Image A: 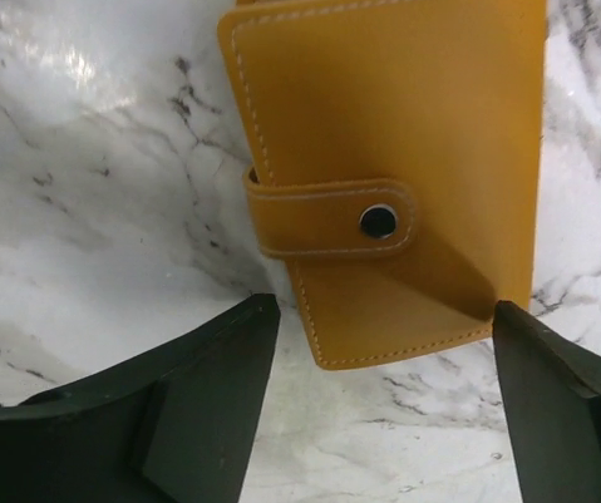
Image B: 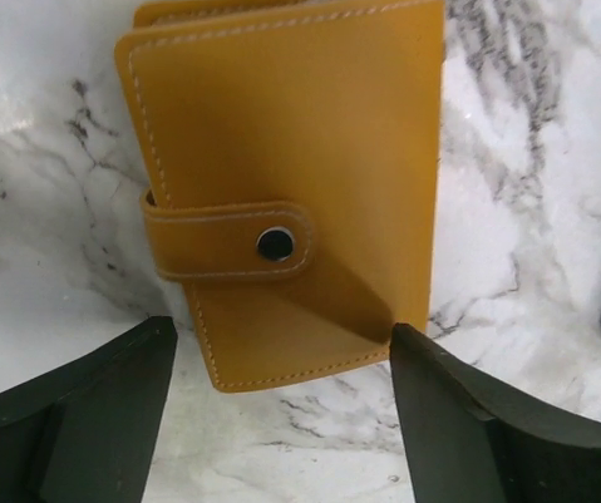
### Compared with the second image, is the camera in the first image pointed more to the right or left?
left

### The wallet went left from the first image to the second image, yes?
yes

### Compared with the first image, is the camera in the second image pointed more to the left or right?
right

